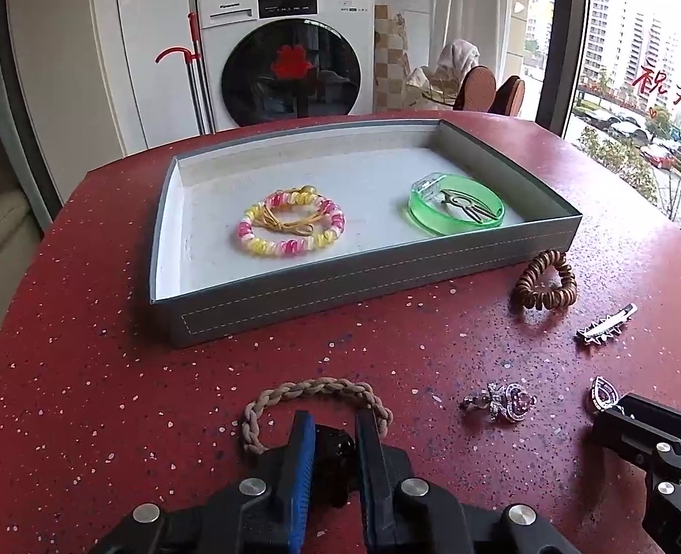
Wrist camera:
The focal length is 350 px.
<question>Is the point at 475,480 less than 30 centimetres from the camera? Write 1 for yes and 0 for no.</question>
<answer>1</answer>
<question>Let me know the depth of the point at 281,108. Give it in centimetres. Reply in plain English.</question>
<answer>From the viewpoint of this photo, the point at 281,108 is 116.9 centimetres away.</answer>
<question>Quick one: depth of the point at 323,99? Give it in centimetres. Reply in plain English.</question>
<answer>The distance from the camera to the point at 323,99 is 119.0 centimetres.</answer>
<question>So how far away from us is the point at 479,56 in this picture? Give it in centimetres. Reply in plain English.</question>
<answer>Measured from the camera, the point at 479,56 is 102.0 centimetres away.</answer>
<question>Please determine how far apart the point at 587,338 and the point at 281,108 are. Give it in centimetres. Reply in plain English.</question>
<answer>The Euclidean distance from the point at 587,338 to the point at 281,108 measures 125.1 centimetres.</answer>
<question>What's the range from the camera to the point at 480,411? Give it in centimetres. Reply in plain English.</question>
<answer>From the look of it, the point at 480,411 is 14.6 centimetres from the camera.</answer>
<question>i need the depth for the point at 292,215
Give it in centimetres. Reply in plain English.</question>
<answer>The depth at the point at 292,215 is 25.4 centimetres.</answer>
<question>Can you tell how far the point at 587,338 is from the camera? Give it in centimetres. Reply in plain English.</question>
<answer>Measured from the camera, the point at 587,338 is 17.1 centimetres away.</answer>
